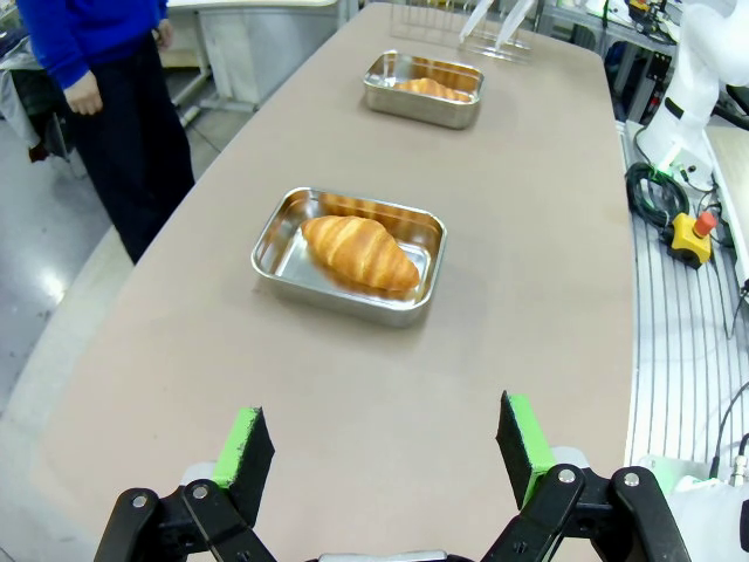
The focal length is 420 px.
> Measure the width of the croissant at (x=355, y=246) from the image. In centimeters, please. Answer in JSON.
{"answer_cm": 6.8}
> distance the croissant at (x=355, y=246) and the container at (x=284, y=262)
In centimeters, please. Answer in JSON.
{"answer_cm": 9.2}
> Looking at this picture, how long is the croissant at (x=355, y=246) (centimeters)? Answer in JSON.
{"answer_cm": 14.0}
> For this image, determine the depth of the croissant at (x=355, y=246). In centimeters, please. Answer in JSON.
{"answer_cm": 43.6}
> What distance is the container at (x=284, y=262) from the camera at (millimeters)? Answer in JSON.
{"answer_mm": 475}
